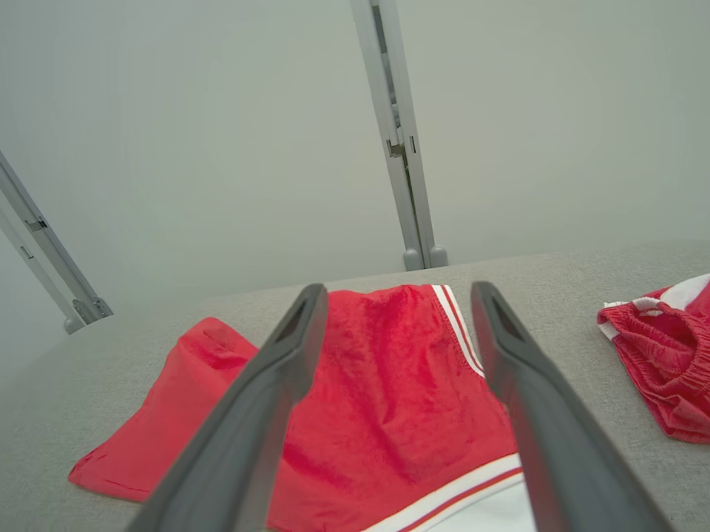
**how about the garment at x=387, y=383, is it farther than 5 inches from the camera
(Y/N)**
Y

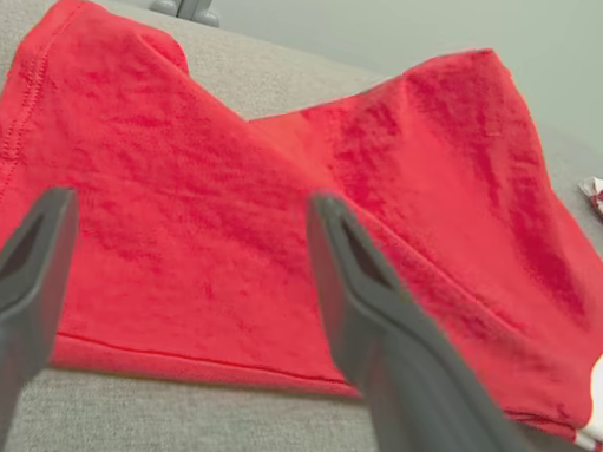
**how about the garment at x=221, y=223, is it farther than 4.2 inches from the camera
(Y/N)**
Y

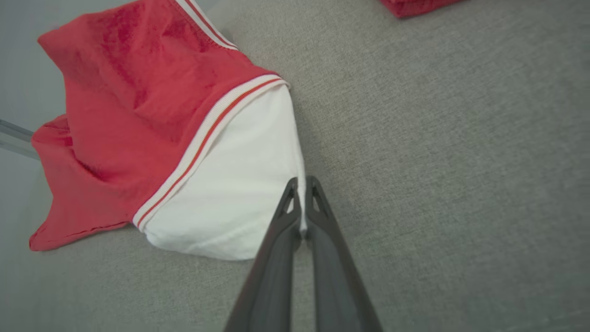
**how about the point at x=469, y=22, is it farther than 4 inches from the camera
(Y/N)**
Y

